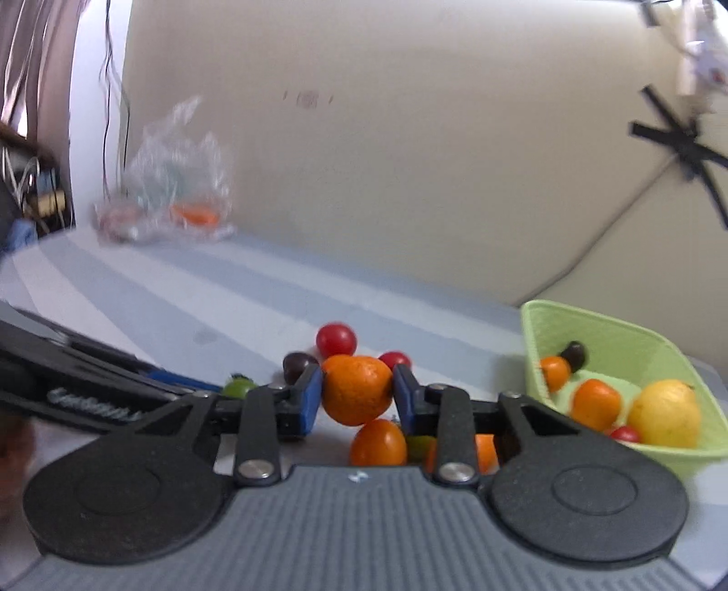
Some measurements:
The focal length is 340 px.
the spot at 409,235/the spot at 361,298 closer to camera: The spot at 361,298
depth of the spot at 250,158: 47.7 cm
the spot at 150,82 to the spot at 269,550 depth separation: 46.9 cm
